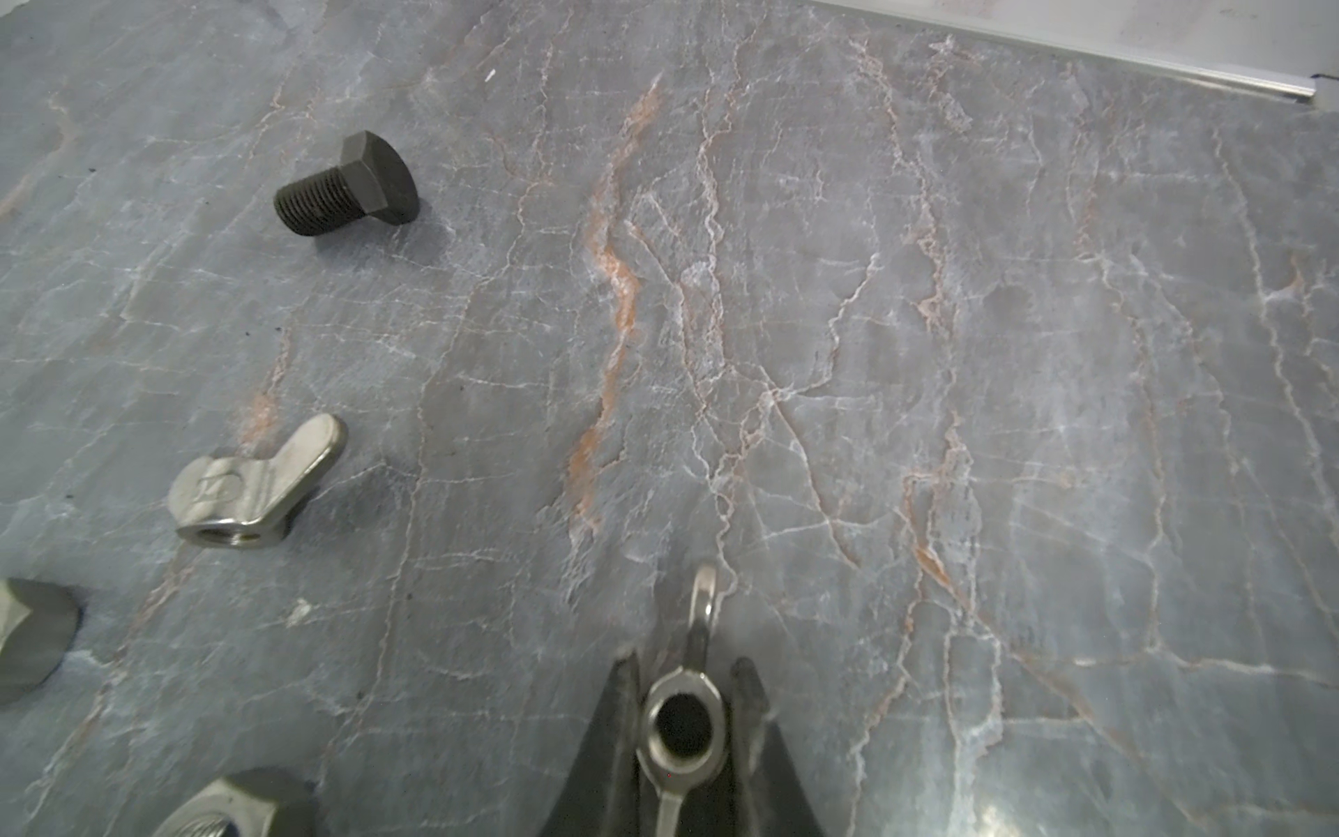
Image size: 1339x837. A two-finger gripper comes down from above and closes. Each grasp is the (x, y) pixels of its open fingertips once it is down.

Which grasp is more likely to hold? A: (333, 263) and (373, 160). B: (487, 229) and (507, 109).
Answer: A

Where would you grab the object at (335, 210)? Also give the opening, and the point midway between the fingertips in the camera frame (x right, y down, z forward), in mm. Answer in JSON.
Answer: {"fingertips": [[263, 202], [458, 208]], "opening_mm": 75, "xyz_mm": [-115, -68, 164]}

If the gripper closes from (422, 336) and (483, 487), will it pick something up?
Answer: No

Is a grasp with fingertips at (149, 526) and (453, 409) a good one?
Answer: No

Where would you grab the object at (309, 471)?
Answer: [[288, 427], [308, 573]]

